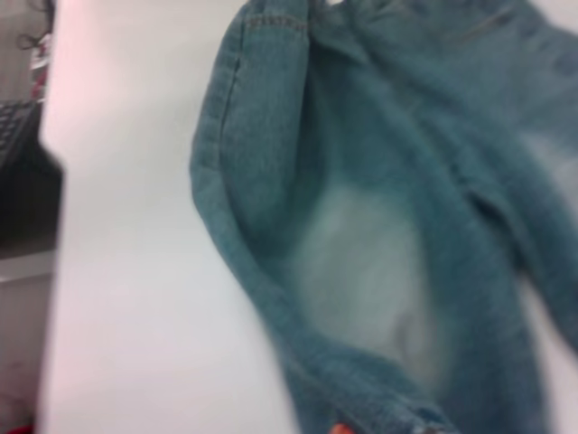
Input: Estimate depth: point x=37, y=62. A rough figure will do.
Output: 198 centimeters
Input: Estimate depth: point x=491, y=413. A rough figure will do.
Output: 28 centimeters
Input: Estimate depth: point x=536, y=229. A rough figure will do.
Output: 34 centimeters
